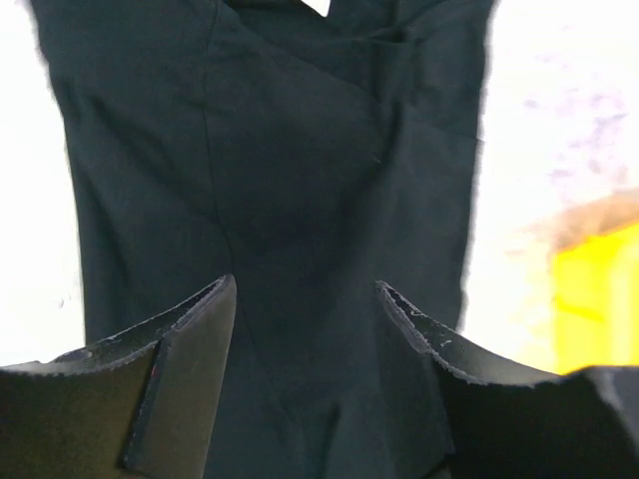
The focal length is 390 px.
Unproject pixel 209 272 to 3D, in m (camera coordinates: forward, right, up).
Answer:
(0.214, -0.060, -0.017)

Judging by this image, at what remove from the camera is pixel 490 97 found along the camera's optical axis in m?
0.298

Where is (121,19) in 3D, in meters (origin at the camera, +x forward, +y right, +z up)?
(0.183, -0.093, 0.106)

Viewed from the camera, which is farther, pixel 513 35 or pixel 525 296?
pixel 525 296

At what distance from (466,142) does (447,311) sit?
131mm

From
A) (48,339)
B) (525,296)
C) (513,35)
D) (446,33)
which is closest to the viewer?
(48,339)

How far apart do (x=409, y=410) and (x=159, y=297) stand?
0.157 m

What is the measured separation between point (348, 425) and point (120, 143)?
0.751 ft

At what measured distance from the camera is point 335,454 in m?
0.272

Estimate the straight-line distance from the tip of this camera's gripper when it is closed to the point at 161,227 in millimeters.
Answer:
93

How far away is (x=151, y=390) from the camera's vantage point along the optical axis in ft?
0.251

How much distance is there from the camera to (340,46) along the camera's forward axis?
0.779 feet

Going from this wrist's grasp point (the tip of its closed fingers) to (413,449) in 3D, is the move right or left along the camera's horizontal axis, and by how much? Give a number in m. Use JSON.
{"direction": "right", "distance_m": 0.026}

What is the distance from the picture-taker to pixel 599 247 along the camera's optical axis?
1.090 feet

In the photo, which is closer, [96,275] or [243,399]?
[96,275]

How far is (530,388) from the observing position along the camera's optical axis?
41 mm

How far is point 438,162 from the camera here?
0.930ft

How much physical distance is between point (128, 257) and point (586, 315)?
0.365 meters

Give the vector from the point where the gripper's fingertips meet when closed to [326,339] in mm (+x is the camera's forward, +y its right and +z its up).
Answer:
(106, 12, -46)

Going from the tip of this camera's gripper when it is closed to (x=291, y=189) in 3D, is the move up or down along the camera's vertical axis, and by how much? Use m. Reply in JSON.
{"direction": "up", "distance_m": 0.049}

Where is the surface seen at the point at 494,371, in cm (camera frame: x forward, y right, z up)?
(6.8, 3.1, -2.3)

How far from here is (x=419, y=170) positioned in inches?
10.89

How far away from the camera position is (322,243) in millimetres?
247

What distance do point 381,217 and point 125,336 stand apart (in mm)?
203

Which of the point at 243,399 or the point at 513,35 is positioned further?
the point at 513,35

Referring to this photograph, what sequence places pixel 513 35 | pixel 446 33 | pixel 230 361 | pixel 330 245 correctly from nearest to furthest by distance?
1. pixel 230 361
2. pixel 330 245
3. pixel 446 33
4. pixel 513 35
